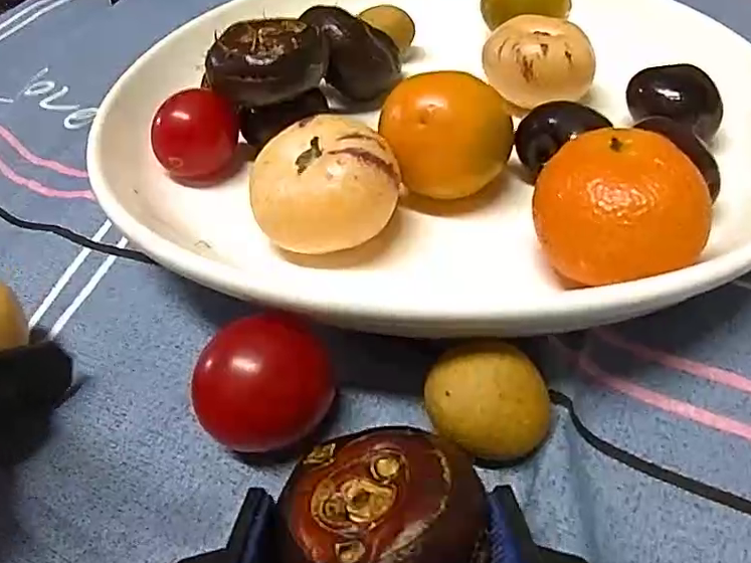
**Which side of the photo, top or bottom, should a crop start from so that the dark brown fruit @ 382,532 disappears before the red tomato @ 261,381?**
bottom

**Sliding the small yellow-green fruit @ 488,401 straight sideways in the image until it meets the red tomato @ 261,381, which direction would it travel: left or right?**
left

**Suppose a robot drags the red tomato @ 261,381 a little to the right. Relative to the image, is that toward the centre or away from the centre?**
toward the centre

